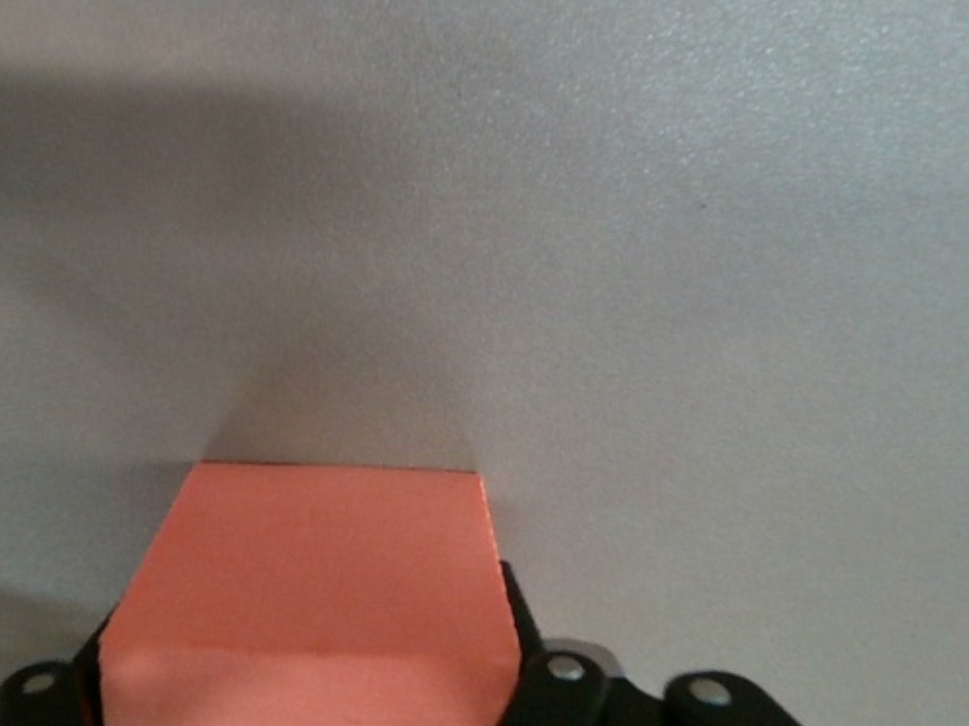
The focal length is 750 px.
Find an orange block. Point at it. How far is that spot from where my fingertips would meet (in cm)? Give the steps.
Where the fingertips would meet: at (326, 593), depth ≈ 16.4 cm
Orange block: at (313, 626), depth ≈ 12.2 cm
Ahead = object depth - fingertip depth = 12.2 - 16.4 = -4.2 cm
Right of the fingertips ≈ 0.1 cm
Down from the fingertips ≈ -1.0 cm
Distance = √(ahead² + right² + down²) = √((-4.2)² + 0.1² + (-1.0)²) = 4.3 cm
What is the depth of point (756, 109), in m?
0.14
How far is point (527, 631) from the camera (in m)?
0.12
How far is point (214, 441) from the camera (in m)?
0.16
